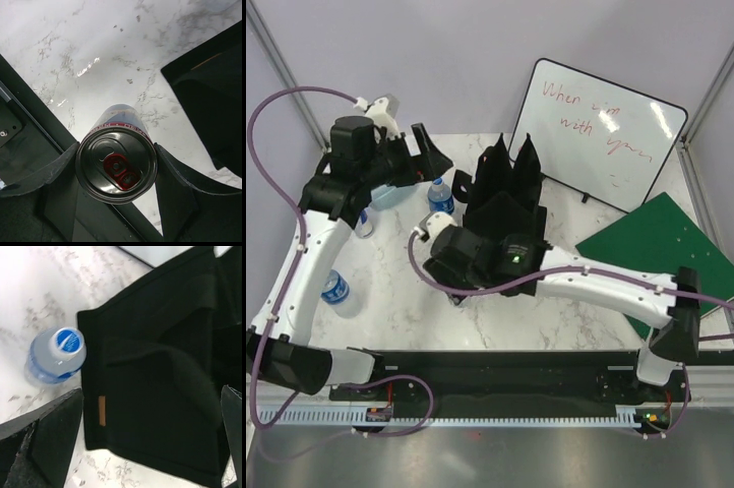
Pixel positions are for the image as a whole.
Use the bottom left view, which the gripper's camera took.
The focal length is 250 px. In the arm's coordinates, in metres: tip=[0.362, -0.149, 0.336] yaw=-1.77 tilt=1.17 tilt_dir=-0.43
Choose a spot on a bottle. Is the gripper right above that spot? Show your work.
Bottle: pixel (58, 356)
Where the gripper would land: (63, 411)
Offset right in the picture ≈ -0.039 m
Offset up in the picture ≈ 0.048 m
Picture right, in the arm's axes = (cos(yaw), sin(yaw)) = (cos(-1.77), sin(-1.77)) = (-0.198, -0.980)
Picture up, in the arm's axes = (-sin(yaw), cos(yaw)) = (0.980, -0.198)
Move = offset right × picture right + offset up × picture up = -0.039 × (-0.198, -0.980) + 0.048 × (0.980, -0.198) = (0.055, 0.029) m
Goal = tip + move = (0.362, -0.149) + (0.055, 0.029) = (0.417, -0.120) m
Length of the move = √(0.055² + 0.029²) = 0.062 m
Lined up (within 0.02 m)? 0.062 ≥ 0.02, so no
